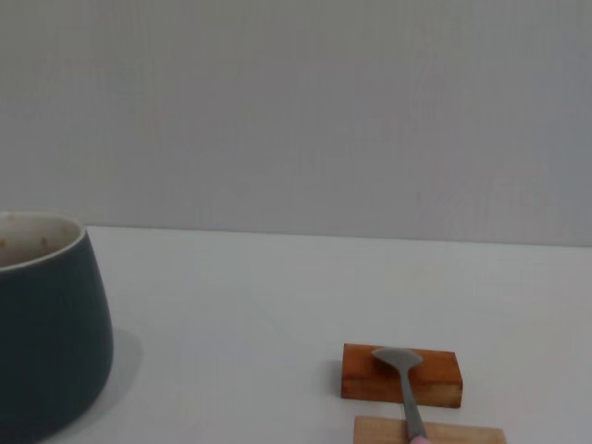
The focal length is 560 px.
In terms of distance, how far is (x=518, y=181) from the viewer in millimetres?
467

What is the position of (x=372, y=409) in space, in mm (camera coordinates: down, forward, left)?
(92, 277, -34)

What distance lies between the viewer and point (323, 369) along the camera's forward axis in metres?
0.308

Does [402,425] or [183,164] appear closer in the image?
[402,425]

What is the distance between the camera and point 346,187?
482 mm

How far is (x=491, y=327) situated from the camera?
0.355 m

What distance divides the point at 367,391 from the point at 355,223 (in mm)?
231

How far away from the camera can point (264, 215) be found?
499mm

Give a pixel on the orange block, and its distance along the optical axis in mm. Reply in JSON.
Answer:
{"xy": [400, 373], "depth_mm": 275}

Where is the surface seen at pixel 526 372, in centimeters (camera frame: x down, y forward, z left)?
(8.2, 31.1, -12.3)

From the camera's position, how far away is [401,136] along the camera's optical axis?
459mm

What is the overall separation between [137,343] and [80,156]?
23.0 cm

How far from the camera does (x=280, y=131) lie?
467 millimetres

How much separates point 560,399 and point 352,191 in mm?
243

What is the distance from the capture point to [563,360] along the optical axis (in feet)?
1.059

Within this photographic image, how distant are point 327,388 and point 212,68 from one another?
277 mm

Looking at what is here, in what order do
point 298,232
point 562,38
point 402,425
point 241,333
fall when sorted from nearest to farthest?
point 402,425 < point 241,333 < point 562,38 < point 298,232

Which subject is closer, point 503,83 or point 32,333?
point 32,333
